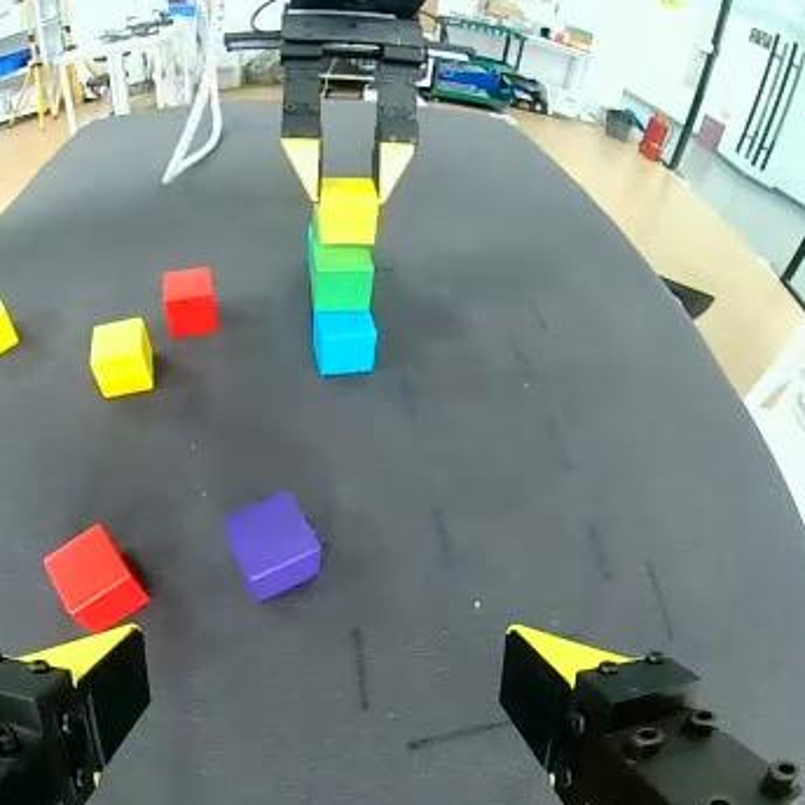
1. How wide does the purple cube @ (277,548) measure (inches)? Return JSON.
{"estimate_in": 1}
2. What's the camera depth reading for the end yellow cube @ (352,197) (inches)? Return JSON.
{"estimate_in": 9}
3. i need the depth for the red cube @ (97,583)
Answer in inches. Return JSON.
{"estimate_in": 7}
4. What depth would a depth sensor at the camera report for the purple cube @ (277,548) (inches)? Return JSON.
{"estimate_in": 7}
